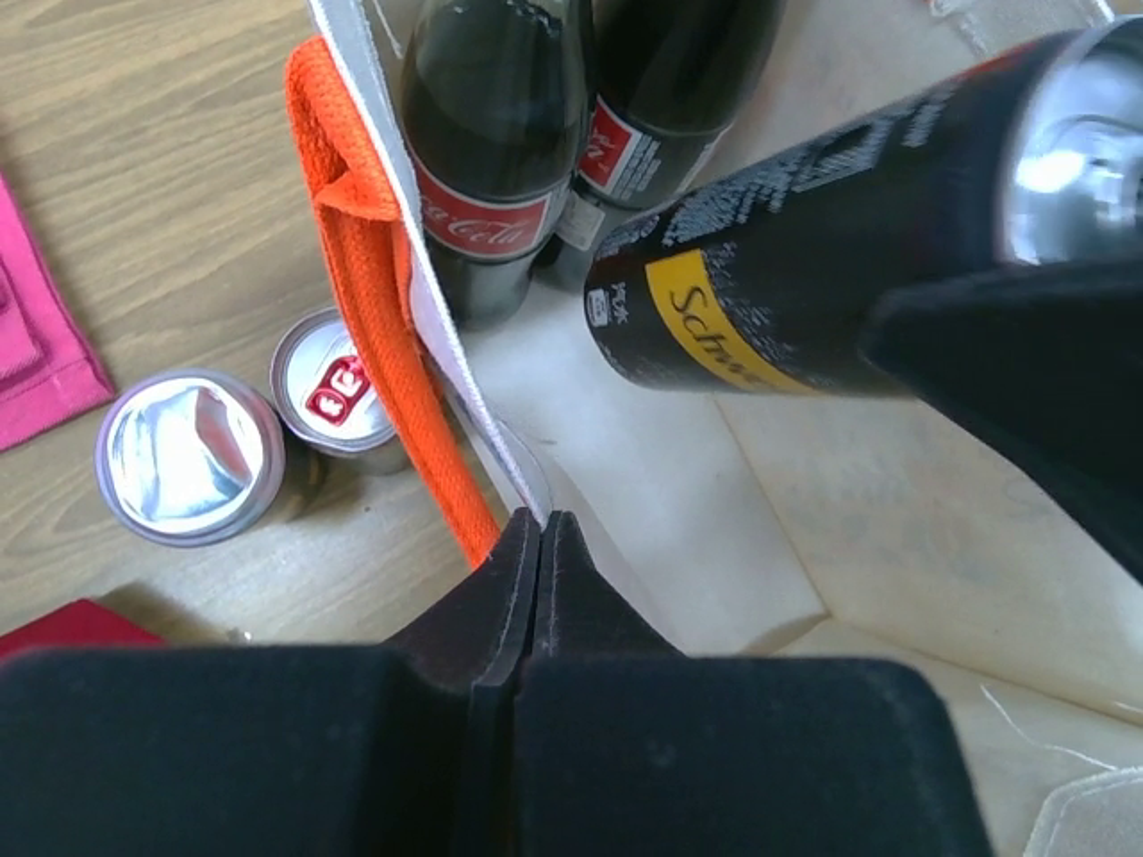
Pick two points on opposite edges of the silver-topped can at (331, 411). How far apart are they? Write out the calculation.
Real size ≈ 5.0 cm
Edge pixels: (292, 327), (354, 458)
Size in pixels = sqrt((354 - 292)^2 + (458 - 327)^2) = 145 px
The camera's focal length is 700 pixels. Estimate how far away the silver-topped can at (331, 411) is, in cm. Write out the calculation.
Depth = focal length * real size / size in pixels = 700 * 5.0 / 145 = 24.1 cm
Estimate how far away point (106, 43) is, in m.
0.365
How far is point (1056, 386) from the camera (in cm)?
8.7
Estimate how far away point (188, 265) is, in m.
0.361
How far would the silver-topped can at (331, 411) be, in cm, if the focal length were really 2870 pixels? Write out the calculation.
Depth = focal length * real size / size in pixels = 2870 * 5.0 / 145 = 99.0 cm
